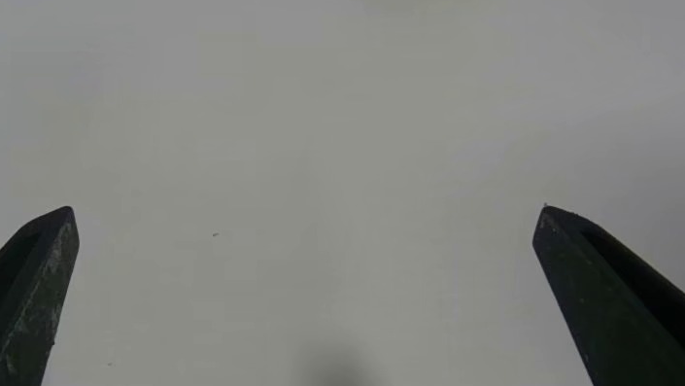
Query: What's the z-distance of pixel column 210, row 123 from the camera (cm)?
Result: 28.7 cm
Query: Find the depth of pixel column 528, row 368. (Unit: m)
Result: 0.197 m
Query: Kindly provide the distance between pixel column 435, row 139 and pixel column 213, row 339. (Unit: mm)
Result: 131 mm
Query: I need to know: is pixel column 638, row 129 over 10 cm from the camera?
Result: yes
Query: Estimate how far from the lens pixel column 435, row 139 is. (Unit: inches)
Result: 10.9 in
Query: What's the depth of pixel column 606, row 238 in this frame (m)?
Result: 0.114 m
